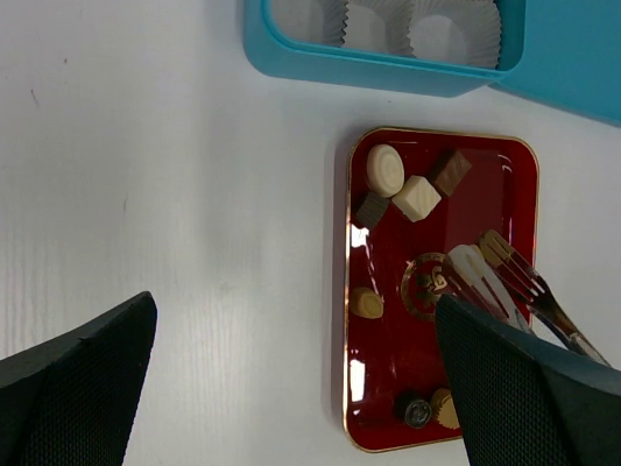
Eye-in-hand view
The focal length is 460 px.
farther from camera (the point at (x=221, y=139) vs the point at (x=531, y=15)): the point at (x=531, y=15)
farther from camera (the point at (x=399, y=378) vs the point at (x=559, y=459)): the point at (x=399, y=378)
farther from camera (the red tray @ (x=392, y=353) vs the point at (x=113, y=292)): the red tray @ (x=392, y=353)
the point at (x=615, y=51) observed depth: 0.415 m
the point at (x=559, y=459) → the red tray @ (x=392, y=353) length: 0.279 m
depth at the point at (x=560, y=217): 0.403 m
